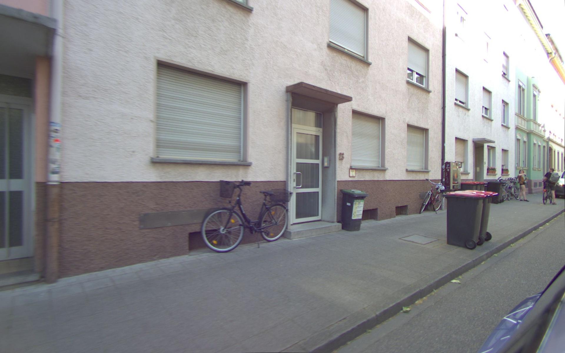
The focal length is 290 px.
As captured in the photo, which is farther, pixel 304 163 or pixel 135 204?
pixel 304 163

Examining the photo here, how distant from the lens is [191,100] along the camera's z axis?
482 centimetres

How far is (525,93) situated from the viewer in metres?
20.4

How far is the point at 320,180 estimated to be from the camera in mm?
6982

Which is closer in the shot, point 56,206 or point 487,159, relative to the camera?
point 56,206

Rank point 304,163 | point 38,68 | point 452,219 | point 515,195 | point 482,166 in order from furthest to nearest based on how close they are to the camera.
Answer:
1. point 515,195
2. point 482,166
3. point 304,163
4. point 452,219
5. point 38,68

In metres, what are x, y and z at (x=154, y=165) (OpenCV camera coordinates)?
(-1.84, -0.11, 4.30)

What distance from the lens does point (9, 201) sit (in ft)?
12.7

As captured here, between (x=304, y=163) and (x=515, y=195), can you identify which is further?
(x=515, y=195)

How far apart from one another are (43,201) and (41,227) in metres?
0.30

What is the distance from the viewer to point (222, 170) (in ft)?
16.5

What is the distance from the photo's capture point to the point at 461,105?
40.2 feet

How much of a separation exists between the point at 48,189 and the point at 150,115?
1542 millimetres

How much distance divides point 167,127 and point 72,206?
165 centimetres

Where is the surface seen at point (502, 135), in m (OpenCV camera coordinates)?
(12.49, -2.04, 16.31)

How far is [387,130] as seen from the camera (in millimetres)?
8463

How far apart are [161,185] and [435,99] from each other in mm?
10087

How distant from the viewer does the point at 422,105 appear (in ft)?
32.5

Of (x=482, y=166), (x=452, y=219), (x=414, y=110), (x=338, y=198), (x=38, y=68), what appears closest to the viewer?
(x=38, y=68)

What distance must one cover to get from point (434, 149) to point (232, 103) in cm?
832

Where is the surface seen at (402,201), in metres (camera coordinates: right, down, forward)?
(3.85, 0.86, 9.09)

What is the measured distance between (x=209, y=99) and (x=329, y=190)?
3441mm

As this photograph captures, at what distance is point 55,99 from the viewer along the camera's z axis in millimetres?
3467
